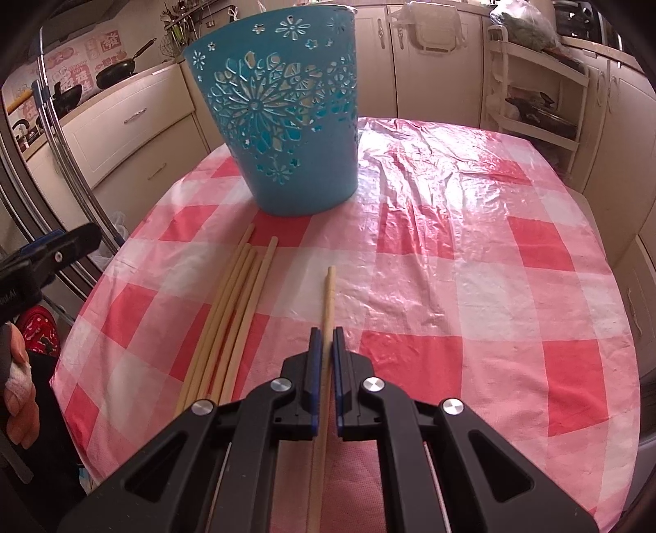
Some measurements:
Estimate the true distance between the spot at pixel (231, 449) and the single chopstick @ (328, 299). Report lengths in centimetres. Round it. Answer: 10
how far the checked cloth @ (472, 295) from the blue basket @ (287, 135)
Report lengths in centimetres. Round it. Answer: 15
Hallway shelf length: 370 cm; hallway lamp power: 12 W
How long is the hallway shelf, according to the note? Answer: 370 cm
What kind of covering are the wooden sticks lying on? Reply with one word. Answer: Tablecloth
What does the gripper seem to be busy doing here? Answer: It seems to be picking up thin wooden sticks from the table, perhaps to put them in the container.
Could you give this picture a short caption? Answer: Gripper reaching for a wooden stick in a kitchen
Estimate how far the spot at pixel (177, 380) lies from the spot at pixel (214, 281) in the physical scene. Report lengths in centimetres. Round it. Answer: 8
